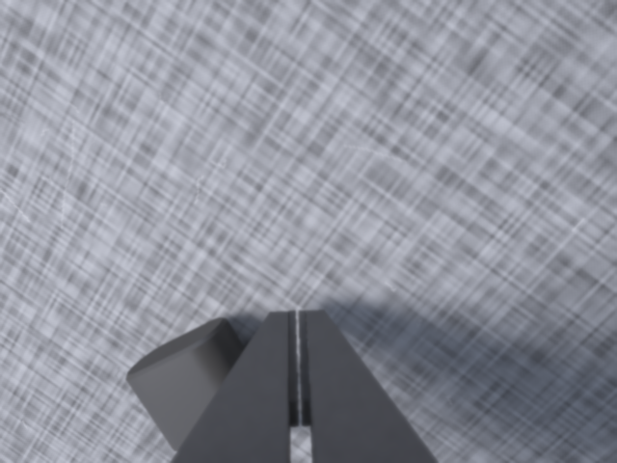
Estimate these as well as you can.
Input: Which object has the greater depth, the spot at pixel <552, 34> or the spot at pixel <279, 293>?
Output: The spot at pixel <279, 293>
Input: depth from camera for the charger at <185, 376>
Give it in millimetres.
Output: Approximately 136 millimetres
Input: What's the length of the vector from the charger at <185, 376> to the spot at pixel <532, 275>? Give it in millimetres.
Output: Approximately 111 millimetres
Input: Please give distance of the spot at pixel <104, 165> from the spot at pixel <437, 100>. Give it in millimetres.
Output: Approximately 108 millimetres
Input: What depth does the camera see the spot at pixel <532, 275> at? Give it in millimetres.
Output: Approximately 134 millimetres
